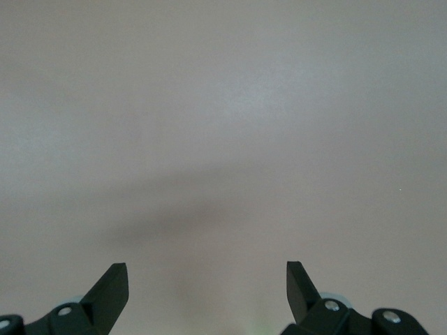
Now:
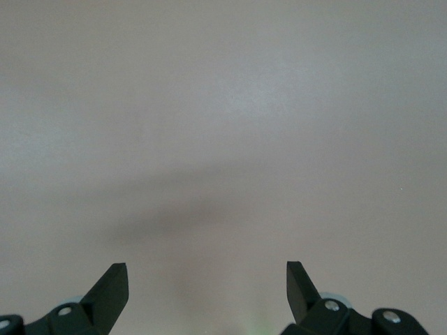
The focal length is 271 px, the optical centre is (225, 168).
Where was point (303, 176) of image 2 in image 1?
[302, 177]
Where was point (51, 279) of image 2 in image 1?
[52, 281]
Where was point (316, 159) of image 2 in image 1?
[314, 160]
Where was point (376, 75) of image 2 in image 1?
[374, 76]
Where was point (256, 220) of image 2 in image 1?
[256, 222]
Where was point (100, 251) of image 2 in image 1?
[100, 253]
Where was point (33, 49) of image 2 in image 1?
[32, 53]
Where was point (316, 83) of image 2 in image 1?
[314, 84]
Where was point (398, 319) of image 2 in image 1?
on the gripper
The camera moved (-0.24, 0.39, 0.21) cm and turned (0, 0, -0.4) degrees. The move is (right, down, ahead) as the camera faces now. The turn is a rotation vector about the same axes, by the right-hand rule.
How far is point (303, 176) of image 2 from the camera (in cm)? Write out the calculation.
Match in image 1: (302, 177)
Lens distortion: small
With the camera's turn undone = (302, 177) rotated by (0, 0, 0.4) degrees = (302, 178)
Disparity in y = 178 - 176 = 2 px, too small to triangulate
Depth by eye ≈ 62.1 cm
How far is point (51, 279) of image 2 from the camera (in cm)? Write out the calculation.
Match in image 1: (52, 281)
Lens distortion: small
With the camera's turn undone = (52, 281) rotated by (0, 0, 0.4) degrees = (51, 280)
Disparity in y = 280 - 279 = 1 px, too small to triangulate
Depth by eye ≈ 66.9 cm
